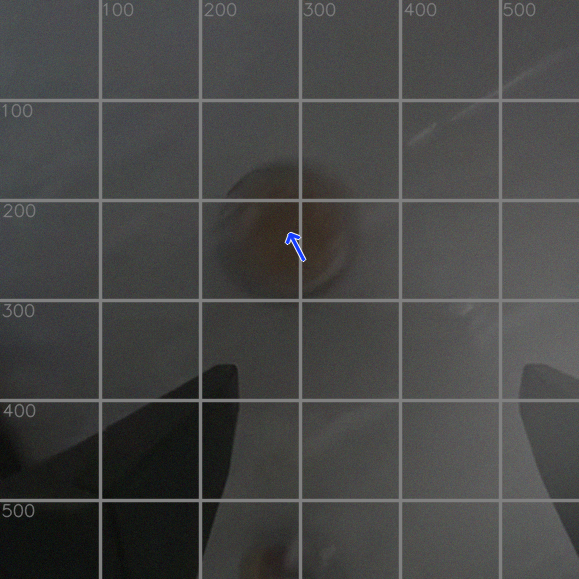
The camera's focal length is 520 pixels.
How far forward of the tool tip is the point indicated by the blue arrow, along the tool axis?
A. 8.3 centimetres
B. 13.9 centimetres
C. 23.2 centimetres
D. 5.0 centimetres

A

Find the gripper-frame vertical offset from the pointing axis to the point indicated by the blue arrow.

Up 1.3 centimetres

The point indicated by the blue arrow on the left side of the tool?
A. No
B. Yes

B

